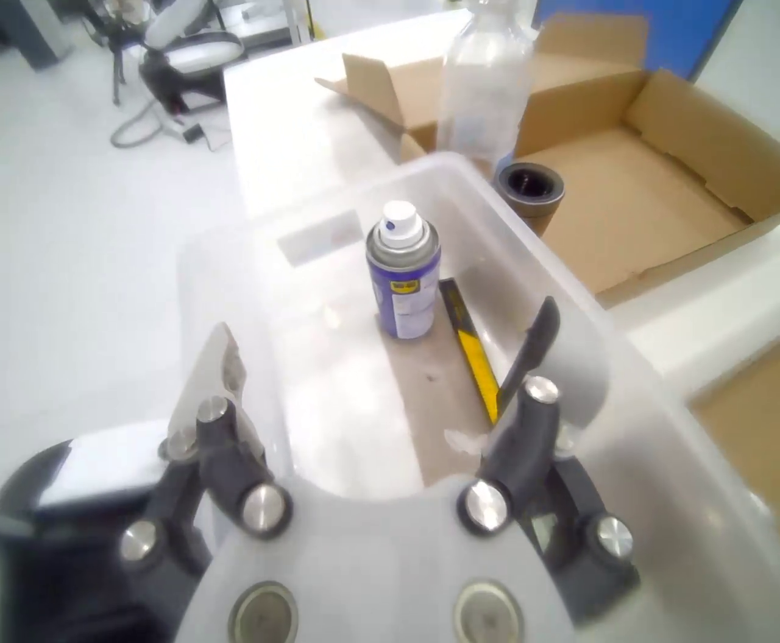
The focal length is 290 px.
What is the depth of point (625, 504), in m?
0.154
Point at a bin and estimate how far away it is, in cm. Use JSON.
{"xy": [567, 287], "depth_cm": 14.0}
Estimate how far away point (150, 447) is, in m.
0.575
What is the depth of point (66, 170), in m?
1.856
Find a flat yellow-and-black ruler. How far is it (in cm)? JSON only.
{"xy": [472, 349], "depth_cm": 22.1}
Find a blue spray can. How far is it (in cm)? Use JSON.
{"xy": [402, 277], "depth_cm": 16.5}
